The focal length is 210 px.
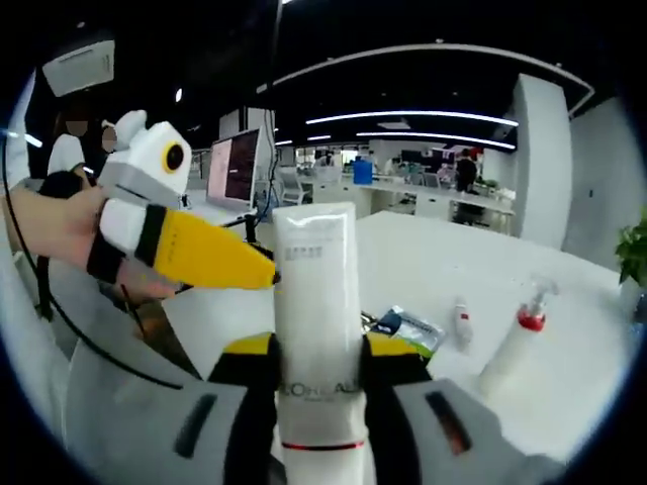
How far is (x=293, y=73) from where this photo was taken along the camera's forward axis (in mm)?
2632

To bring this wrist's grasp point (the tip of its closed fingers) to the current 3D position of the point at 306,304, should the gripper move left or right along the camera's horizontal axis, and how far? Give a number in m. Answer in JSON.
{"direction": "left", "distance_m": 0.019}

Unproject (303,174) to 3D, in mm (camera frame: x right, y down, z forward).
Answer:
(-331, -1225, 3736)

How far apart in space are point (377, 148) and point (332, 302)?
5.983 m

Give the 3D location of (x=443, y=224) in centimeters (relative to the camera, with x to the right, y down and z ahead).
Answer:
(61.1, -8.2, 94.0)

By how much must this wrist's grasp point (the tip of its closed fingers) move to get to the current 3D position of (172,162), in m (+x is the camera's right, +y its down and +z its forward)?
(-0.131, -0.119, 0.002)

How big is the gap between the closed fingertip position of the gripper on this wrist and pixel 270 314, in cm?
27.3

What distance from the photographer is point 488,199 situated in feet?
7.717

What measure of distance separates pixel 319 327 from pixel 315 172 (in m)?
3.374

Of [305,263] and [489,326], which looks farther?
[489,326]

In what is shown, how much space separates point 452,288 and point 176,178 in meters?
0.534

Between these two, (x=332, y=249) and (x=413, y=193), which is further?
(x=413, y=193)

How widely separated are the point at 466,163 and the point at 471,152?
1.296m

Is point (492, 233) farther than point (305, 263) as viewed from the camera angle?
Yes

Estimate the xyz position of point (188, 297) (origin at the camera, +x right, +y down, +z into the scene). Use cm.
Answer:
(-29.9, 12.7, 39.6)

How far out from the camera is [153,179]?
0.115m

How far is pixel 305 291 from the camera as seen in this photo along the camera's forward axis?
4.03 inches

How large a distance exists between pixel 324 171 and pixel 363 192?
74.4 centimetres

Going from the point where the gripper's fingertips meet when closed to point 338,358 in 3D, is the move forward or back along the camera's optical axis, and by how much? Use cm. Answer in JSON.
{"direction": "back", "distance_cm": 3.8}

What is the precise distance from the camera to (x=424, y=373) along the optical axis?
0.063 meters

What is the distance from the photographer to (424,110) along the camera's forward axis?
3538mm

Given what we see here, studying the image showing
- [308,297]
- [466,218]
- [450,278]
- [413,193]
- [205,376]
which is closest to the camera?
[308,297]

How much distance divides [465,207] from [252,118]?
4.684m

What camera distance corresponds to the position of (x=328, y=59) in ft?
7.097

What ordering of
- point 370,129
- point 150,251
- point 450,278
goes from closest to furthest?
point 150,251 → point 450,278 → point 370,129

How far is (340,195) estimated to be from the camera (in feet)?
9.624

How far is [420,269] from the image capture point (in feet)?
1.698
